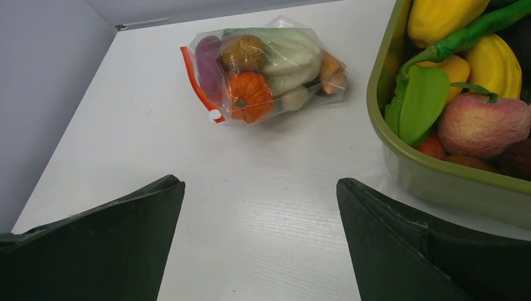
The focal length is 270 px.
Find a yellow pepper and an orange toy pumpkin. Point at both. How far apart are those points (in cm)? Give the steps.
Yellow pepper: at (438, 15), depth ≈ 27.8 cm
Orange toy pumpkin: at (250, 94), depth ≈ 38.5 cm
Offset across the image ≈ 20.9 cm
Depth offset = 38.5 − 27.8 = 10.7 cm
Total distance = √(offset across the image² + depth offset²) = √(20.9² + 10.7²) = 23.5 cm
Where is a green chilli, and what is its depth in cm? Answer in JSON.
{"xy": [476, 28], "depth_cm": 28.3}
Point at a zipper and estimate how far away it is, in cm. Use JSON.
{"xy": [194, 82], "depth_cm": 40.8}
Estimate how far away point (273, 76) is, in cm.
40.2
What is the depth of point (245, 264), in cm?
39.1
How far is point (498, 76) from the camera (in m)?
0.27
